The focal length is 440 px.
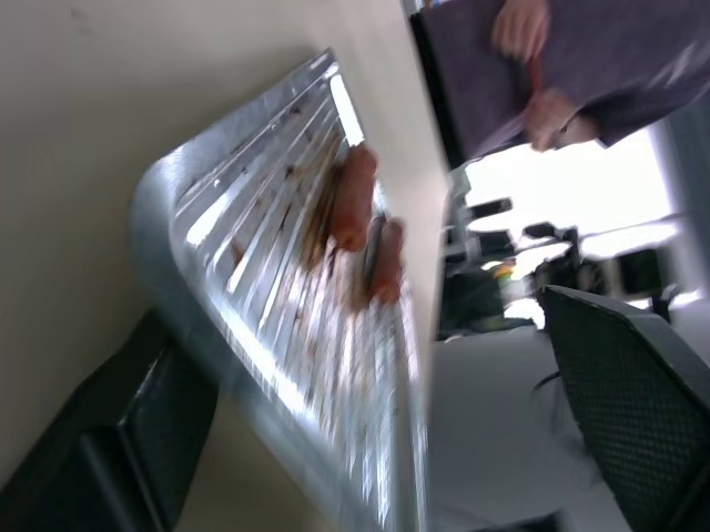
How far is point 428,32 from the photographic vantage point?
33.34 inches

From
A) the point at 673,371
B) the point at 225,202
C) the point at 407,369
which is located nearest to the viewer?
the point at 673,371

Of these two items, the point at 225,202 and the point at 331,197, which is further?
the point at 331,197

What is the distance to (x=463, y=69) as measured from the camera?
85.5cm

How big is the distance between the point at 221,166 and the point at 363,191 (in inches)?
3.63

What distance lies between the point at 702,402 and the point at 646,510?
0.021 metres

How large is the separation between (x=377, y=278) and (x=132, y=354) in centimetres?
14.2

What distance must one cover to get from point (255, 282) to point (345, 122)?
0.513 ft

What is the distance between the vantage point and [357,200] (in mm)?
170

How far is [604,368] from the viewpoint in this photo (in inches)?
3.03

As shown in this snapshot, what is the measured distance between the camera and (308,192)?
0.151 metres

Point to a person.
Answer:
(578, 67)

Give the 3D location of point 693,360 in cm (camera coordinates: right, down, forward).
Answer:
(5.1, 1.4, 6.5)

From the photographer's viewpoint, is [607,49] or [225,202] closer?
[225,202]

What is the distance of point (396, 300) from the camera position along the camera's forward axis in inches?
8.07

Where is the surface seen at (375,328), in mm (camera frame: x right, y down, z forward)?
(9, 27, 192)

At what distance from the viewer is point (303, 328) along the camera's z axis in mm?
117

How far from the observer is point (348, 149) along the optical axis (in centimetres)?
21.6
